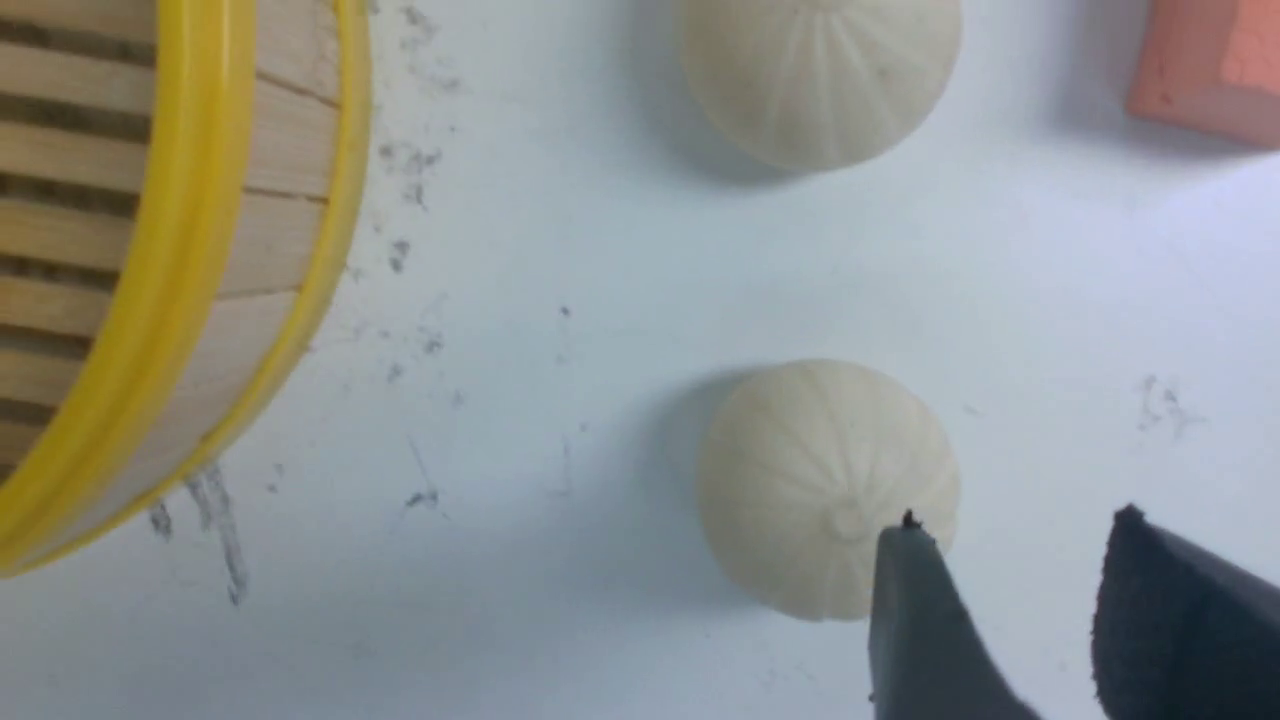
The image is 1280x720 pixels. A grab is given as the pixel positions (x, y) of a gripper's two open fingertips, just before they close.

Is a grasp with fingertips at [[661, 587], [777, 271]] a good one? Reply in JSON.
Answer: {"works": false, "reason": "slips"}

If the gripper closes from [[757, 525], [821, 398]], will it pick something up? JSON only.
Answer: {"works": false, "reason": "too_narrow"}

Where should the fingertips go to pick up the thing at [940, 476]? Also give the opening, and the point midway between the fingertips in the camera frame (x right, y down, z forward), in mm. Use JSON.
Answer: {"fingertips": [[652, 529], [979, 385]], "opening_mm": 73, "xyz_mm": [31, 17, 186]}

